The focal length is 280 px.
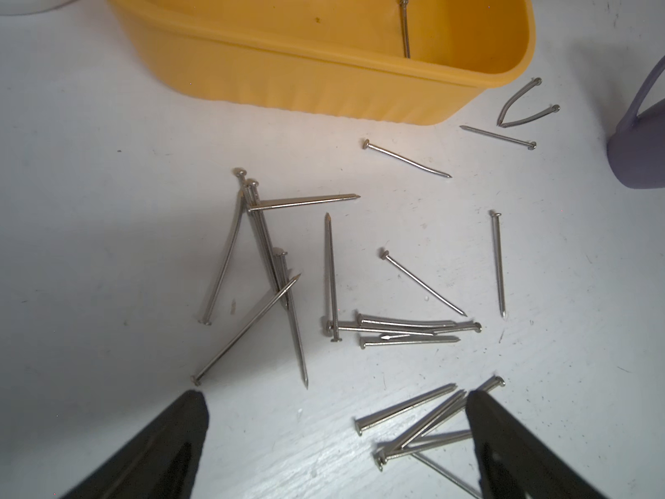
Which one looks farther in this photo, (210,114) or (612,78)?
(612,78)

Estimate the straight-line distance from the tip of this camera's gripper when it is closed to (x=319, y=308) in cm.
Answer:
7.7

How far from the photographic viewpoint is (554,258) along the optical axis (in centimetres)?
23.1

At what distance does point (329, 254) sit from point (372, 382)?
7.8 cm

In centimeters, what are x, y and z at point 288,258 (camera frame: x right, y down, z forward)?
(-2.7, 0.5, 17.1)

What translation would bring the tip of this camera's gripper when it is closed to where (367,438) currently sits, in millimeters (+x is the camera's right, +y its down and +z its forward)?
(18, 56, 71)

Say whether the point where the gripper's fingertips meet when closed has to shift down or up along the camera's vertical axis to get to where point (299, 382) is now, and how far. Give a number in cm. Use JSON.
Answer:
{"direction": "down", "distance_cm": 2.2}

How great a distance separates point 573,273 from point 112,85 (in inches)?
14.01

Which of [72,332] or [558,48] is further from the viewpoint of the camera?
[558,48]

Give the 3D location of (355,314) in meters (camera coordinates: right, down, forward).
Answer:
(0.015, 0.038, 0.177)

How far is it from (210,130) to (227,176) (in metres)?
0.029

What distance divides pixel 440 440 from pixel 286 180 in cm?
18.3

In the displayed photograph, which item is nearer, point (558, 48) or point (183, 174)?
point (183, 174)

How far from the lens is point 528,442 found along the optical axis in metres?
0.069

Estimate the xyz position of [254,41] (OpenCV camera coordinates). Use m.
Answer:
(-0.033, -0.084, 0.119)

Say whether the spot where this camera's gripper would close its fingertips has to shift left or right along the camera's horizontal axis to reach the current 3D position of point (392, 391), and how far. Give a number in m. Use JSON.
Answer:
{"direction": "right", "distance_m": 0.035}

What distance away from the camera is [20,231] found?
0.138 metres

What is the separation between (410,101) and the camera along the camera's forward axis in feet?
0.568

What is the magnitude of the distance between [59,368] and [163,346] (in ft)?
0.141

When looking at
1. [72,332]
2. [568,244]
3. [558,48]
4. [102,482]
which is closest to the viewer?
[102,482]

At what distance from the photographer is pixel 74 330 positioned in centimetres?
13.8

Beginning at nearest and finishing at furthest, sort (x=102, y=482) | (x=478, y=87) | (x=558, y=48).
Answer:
(x=102, y=482)
(x=478, y=87)
(x=558, y=48)

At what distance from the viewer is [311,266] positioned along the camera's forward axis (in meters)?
0.174

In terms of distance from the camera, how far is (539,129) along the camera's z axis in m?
0.251

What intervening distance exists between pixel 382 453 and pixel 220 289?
0.128 meters

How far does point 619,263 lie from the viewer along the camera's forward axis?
25.3cm

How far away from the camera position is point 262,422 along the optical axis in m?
0.154
